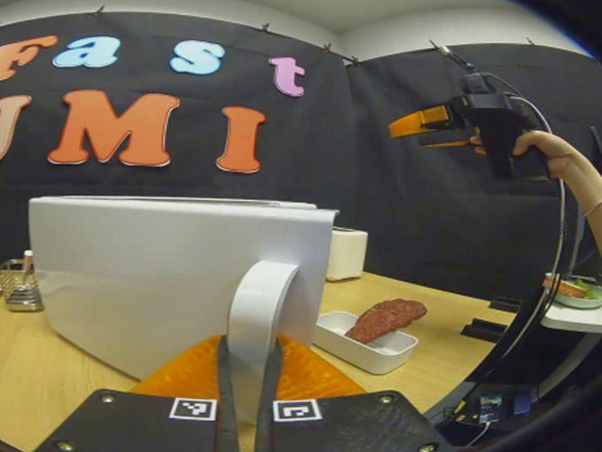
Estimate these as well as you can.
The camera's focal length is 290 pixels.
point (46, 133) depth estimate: 20.2 inches
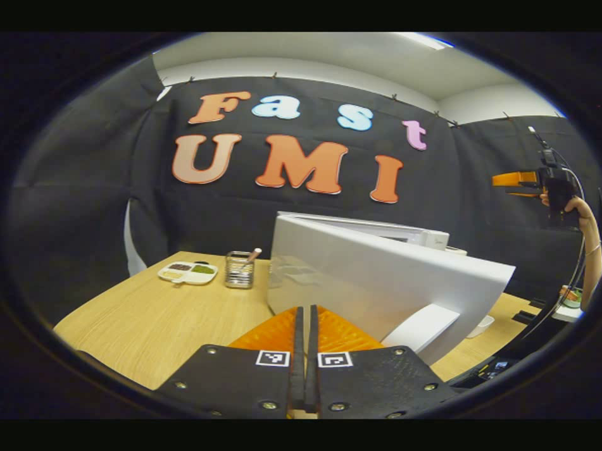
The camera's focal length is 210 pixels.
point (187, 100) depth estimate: 30.2 inches
